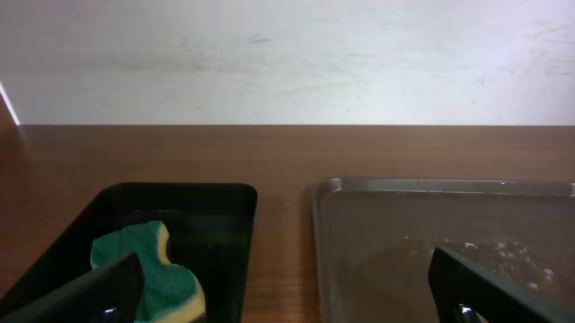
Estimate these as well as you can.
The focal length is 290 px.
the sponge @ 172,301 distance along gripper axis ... 8.8 centimeters
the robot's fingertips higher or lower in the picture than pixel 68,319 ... higher
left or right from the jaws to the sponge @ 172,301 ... left
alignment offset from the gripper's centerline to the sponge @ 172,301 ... left by 9.2 centimeters, down by 13.0 centimeters
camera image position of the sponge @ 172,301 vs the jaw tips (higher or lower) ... lower
